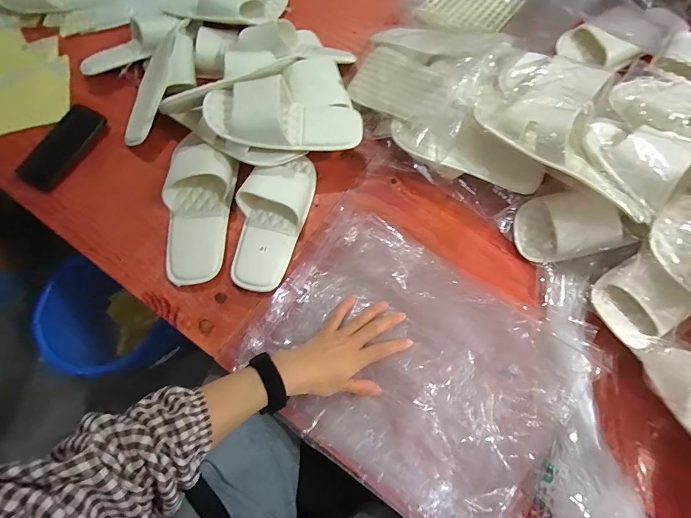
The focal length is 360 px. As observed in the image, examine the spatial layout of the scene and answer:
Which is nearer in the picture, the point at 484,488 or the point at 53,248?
the point at 484,488

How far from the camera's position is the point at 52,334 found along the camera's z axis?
84.3 cm

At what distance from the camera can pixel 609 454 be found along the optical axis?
0.421 m

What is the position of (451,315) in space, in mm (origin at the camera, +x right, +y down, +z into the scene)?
(150, 80, 506)

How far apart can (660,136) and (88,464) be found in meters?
0.682

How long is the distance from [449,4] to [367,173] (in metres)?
0.415

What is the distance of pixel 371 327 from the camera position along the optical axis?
0.487 m

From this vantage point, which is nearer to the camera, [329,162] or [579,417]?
[579,417]

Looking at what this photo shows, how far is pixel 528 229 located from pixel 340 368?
0.338 metres

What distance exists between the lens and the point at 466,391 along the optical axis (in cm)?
46.8

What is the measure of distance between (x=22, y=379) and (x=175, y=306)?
1.031 meters

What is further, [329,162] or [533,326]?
[329,162]

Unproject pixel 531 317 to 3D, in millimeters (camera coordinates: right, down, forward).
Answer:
(250, 79, 483)

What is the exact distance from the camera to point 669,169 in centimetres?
41.6

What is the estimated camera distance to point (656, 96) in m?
0.507

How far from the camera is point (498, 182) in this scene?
1.758ft

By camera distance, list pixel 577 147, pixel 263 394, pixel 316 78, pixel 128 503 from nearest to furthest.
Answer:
1. pixel 128 503
2. pixel 263 394
3. pixel 577 147
4. pixel 316 78

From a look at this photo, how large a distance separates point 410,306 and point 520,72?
39.9 cm

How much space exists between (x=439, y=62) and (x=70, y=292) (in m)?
0.889

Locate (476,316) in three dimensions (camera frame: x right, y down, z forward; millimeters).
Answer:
(181, 79, 497)

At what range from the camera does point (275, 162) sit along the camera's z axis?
55.0 centimetres

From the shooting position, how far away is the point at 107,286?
84.0cm

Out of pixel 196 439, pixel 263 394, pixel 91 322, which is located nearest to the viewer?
pixel 196 439
